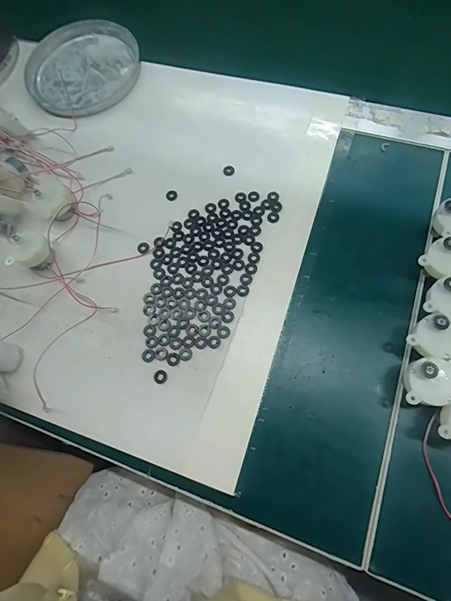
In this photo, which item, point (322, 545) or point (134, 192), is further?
point (134, 192)

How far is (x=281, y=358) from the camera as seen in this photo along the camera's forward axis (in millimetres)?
266

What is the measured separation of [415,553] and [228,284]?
0.745 ft

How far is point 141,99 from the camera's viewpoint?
14.17 inches

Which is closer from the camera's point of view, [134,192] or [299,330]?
[299,330]

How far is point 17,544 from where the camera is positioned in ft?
1.156

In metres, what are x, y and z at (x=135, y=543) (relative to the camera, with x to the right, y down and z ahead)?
(-0.085, 0.231, 0.321)

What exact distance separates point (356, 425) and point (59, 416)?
0.751 ft

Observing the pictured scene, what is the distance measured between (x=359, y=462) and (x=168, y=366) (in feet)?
0.514

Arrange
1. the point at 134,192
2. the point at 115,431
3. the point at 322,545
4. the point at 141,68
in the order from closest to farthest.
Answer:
the point at 322,545, the point at 115,431, the point at 134,192, the point at 141,68

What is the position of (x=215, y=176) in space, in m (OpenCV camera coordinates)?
(-0.010, -0.120, 0.324)

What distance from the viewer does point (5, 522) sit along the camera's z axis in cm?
34.4

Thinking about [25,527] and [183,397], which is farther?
[25,527]

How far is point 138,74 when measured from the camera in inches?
14.71

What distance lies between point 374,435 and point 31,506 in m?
0.356

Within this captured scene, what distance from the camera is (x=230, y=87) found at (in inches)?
14.25

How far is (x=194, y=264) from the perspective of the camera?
0.978ft

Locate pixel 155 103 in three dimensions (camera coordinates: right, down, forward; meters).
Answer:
(-0.074, -0.208, 0.355)

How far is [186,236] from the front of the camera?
30.8cm

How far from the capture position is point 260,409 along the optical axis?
0.256 metres

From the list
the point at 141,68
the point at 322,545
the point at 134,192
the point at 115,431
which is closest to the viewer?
the point at 322,545

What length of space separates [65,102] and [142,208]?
6.86 inches

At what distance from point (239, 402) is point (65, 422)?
0.137 m
